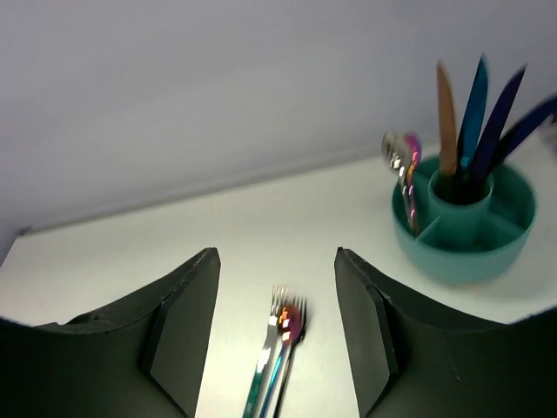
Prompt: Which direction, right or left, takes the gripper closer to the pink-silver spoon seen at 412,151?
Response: right

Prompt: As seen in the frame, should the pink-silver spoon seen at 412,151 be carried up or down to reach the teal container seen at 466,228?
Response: down

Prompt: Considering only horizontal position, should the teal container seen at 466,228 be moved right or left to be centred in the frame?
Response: left

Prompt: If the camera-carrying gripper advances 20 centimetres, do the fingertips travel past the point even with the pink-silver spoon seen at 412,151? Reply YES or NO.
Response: NO

